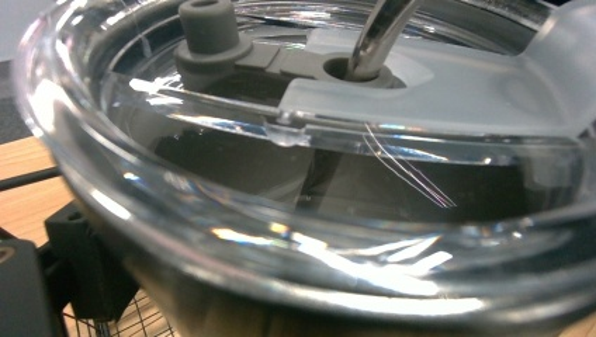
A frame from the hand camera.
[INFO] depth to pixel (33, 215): 230 mm
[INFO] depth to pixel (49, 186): 247 mm
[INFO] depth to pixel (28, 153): 268 mm
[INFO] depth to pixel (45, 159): 264 mm
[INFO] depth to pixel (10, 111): 1165 mm
